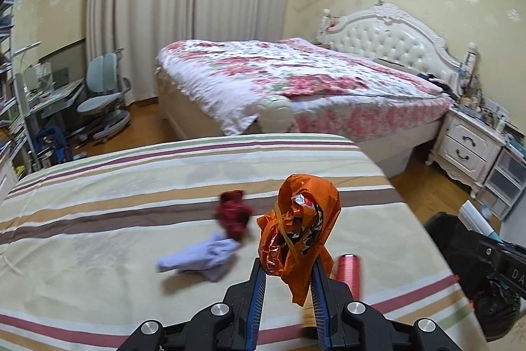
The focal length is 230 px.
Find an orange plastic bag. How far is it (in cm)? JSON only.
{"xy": [302, 219], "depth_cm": 9.7}
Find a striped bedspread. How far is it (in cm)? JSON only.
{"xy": [92, 257], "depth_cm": 18.0}
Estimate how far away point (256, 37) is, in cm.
244.4
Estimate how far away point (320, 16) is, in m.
2.299
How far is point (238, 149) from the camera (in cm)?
35.3
